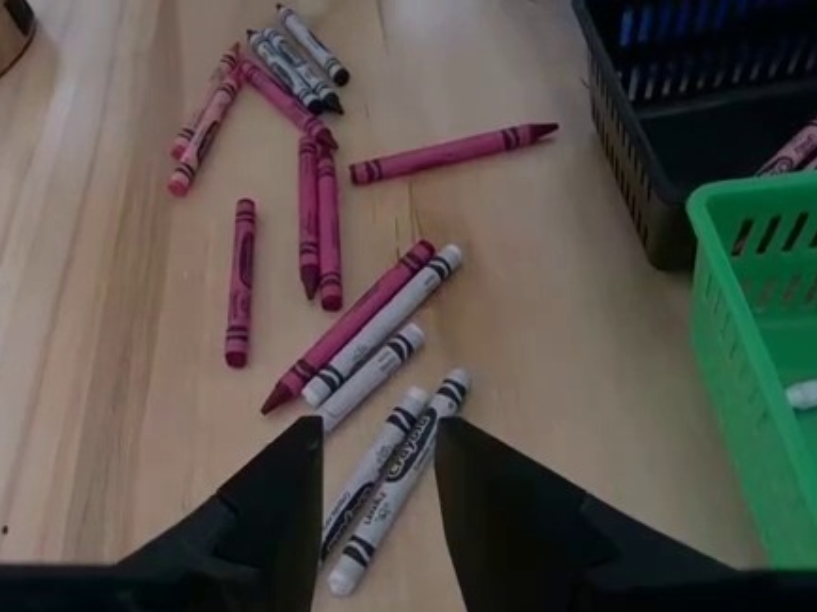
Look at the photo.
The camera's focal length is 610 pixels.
Input: how to center the jaws on the green tray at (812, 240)? left or right, up or down, how much
Output: Right 13.1 cm and up 2.3 cm
Input: Should you shift left or right to be lined up with the white crayon at (415, 452)?
Output: Right
Input: In the wrist cam, what up/down offset separates the end effector's pointing axis from the white crayon at (415, 452)?
Output: Down 4.5 cm
Input: The white crayon at (415, 452) — depth?
Output: 19.7 cm
